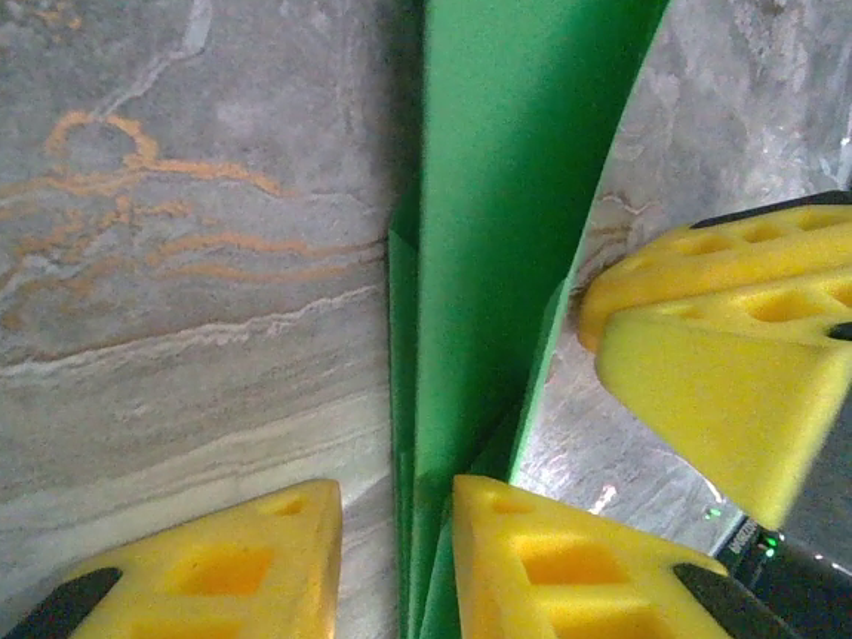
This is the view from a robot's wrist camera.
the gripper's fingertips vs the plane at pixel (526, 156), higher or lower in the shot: Lower.
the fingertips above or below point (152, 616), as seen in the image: Above.
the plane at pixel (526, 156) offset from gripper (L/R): Right: 2.2 cm.
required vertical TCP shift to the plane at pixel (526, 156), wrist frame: Up: 5.0 cm.
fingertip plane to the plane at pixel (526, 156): 2.8 cm.
